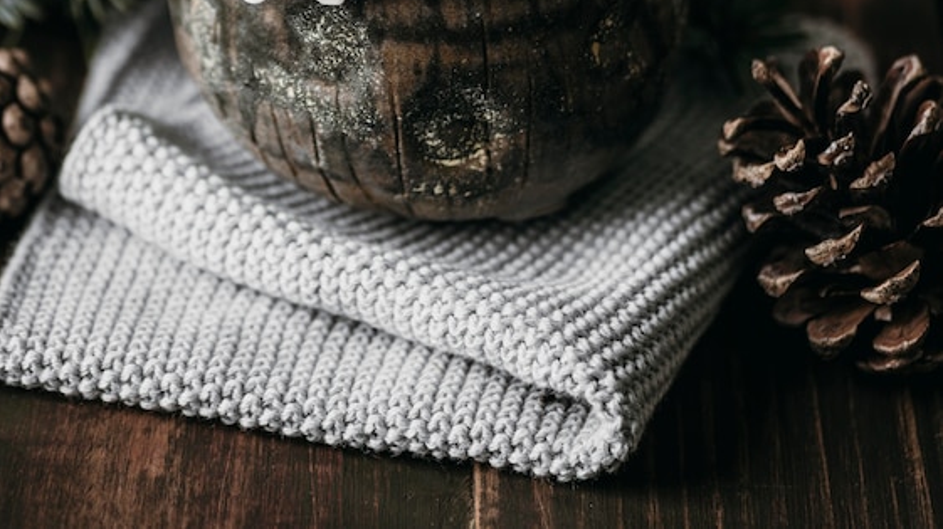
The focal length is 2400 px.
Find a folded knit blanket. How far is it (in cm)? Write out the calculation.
Pixel: (362, 284)
Endpoints: (12, 257), (711, 311)
Size in pixels = √((711 - 12)² + (311 - 257)²) = 701 px
True size ≈ 14.2 cm
Distance from the camera = focal length × true size / size in pixels = 2400 × 14.2 / 701 = 48.6 cm
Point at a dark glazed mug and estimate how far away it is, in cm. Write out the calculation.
Pixel: (454, 56)
Endpoints: (202, 86), (681, 31)
Size in pixels = √((681 - 202)² + (86 - 31)²) = 482 px
True size ≈ 9.4 cm
Distance from the camera = focal length × true size / size in pixels = 2400 × 9.4 / 482 = 46.8 cm
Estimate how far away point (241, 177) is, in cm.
51.1
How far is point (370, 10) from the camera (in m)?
0.457
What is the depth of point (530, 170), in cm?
47.9
